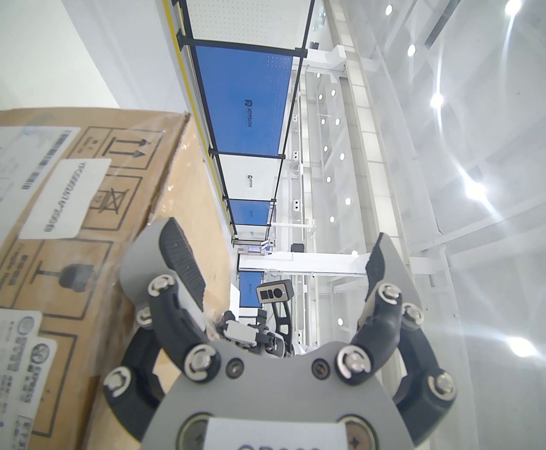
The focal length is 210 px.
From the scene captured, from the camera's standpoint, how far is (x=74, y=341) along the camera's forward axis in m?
0.065

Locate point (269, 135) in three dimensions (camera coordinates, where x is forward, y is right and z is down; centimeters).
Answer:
(285.9, -11.8, -126.6)

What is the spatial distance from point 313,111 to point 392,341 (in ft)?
31.007

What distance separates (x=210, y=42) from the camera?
70.77 inches

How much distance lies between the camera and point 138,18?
3.939 ft

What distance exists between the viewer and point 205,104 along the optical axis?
2.402 m

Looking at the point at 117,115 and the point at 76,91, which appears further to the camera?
the point at 76,91

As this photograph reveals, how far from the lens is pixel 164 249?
0.287 feet

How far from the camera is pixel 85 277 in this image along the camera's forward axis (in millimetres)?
75

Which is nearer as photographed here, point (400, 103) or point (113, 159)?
point (113, 159)

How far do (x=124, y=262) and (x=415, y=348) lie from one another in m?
0.115

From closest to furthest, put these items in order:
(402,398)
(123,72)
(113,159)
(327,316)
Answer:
(402,398) → (113,159) → (123,72) → (327,316)

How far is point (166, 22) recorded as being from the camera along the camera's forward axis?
152.4cm

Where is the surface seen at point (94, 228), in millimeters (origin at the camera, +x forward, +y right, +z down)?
(85, -81, 2)

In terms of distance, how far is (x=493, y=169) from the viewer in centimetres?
317.5

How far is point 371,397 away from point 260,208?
466.1cm

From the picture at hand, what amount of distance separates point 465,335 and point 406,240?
219.6 cm

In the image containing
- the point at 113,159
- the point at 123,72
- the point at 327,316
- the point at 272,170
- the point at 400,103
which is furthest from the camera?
the point at 327,316

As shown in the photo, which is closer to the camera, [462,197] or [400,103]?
[462,197]

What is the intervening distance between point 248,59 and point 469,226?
4.466 meters

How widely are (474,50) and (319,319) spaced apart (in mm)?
7443

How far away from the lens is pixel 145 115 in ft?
0.409

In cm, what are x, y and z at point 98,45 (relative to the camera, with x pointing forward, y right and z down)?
(95.5, -94.0, -94.1)
